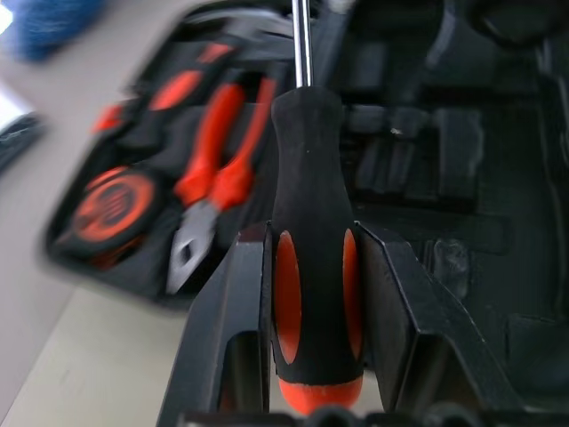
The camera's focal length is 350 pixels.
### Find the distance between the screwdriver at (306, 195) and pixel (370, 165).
Roughly 10.6 centimeters

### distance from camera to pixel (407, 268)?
Roughly 6.9 centimeters

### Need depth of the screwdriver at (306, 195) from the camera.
Roughly 8.9 centimeters

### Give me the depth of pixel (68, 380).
Roughly 19.3 centimeters

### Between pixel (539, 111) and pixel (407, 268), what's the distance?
Roughly 16.8 centimeters

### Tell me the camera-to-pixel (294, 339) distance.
Roughly 8.2 centimeters

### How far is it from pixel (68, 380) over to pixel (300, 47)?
Roughly 20.7 centimeters

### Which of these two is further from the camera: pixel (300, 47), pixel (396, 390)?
Pixel (300, 47)

